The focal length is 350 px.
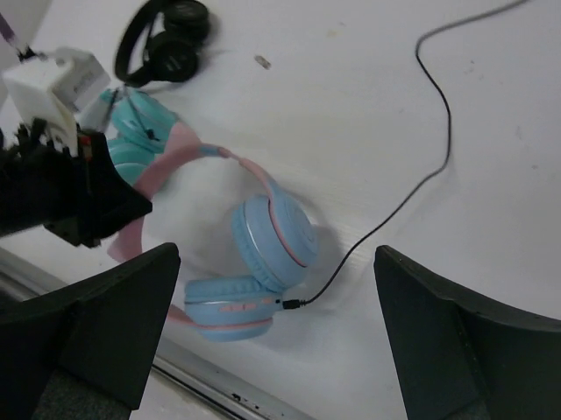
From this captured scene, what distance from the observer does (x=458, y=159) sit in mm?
353

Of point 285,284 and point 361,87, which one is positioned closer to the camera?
point 285,284

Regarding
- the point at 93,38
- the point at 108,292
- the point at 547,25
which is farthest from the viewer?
the point at 93,38

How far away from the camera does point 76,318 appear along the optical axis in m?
0.078

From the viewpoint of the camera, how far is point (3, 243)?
0.571m

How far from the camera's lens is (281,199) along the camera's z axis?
297 mm

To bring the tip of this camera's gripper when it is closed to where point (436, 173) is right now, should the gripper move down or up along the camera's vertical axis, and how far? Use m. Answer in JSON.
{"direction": "up", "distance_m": 0.054}

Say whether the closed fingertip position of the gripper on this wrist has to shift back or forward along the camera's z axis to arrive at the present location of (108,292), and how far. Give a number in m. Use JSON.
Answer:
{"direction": "back", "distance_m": 0.057}

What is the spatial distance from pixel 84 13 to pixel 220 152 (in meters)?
0.538

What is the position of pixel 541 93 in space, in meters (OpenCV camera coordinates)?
(0.253, -0.115, 0.340)

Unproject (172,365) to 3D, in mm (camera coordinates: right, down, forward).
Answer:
(-140, 191, 413)

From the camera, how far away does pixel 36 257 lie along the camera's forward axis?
53.6 centimetres

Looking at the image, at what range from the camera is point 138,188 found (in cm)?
35.7

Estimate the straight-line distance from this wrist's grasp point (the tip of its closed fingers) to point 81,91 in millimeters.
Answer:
200

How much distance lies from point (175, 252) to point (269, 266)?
14.2 cm

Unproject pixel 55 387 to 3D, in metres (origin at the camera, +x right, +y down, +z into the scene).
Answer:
(-0.049, 0.038, 0.072)

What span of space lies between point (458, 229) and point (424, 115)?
13.0 centimetres

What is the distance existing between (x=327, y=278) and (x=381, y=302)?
0.779ft

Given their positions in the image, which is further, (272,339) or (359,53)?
(359,53)

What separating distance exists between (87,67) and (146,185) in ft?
0.453

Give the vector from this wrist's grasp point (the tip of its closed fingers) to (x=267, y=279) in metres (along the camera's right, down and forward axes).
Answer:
(-0.011, 0.041, 0.138)

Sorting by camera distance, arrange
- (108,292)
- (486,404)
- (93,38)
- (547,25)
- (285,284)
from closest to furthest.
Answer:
1. (486,404)
2. (108,292)
3. (285,284)
4. (547,25)
5. (93,38)

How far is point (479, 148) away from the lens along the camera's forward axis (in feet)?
1.143

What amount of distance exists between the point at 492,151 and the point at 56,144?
0.391m

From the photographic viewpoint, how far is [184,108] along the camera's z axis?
1.641 feet

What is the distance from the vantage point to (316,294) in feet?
1.218
